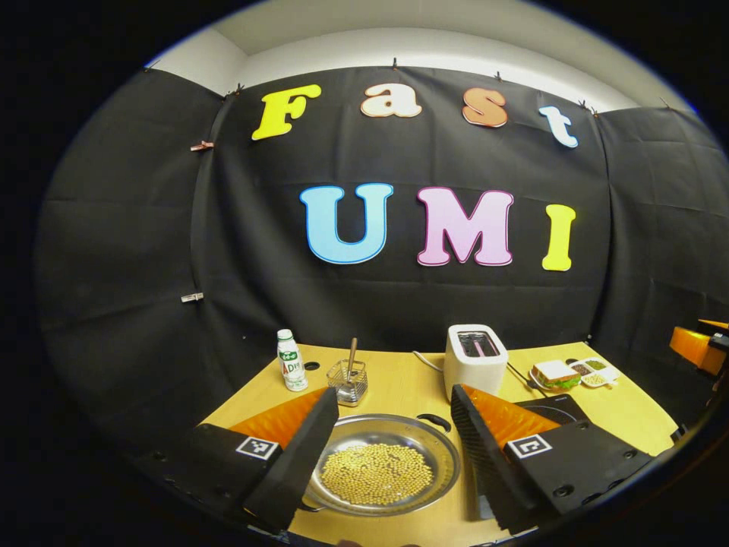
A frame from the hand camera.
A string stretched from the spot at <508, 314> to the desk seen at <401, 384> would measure 54 centimetres.
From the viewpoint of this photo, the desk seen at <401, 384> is 60 centimetres away.
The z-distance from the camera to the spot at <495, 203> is 77 centimetres.
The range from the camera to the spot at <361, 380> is 55 centimetres.
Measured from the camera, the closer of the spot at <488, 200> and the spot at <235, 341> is the spot at <488, 200>.
